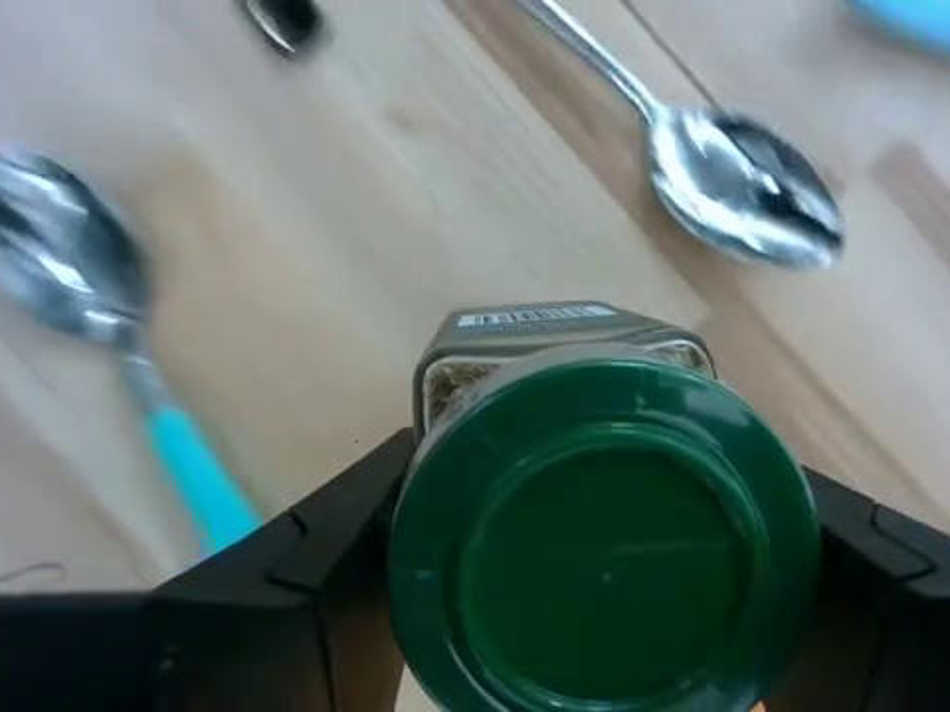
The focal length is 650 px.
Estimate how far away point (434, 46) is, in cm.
20.1
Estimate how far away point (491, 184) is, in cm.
20.1
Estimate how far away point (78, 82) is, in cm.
19.5
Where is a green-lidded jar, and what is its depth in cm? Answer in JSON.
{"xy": [606, 540], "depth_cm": 6.9}
